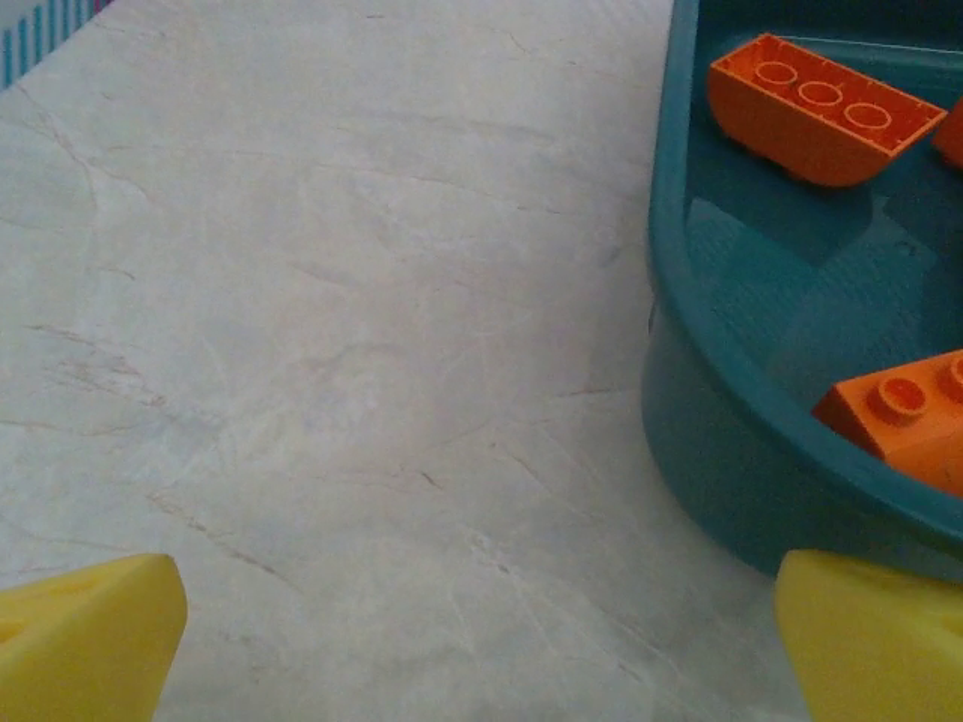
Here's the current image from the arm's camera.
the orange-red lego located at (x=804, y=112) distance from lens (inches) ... 6.7
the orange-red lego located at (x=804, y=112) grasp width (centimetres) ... 3.4
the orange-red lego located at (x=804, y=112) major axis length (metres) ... 0.060
